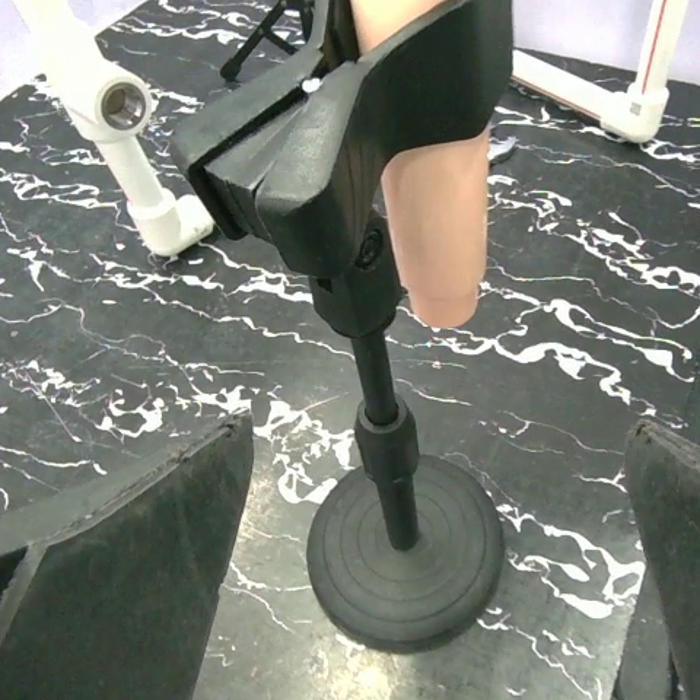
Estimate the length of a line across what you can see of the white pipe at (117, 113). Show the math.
Real size ≈ 5.0 cm
Edge pixels: (82, 135), (150, 94)
Apparent size = √((150 − 82)² + (135 − 94)²) = 79 px
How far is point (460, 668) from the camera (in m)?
0.321
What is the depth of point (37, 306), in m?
0.466
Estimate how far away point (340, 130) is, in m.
0.124
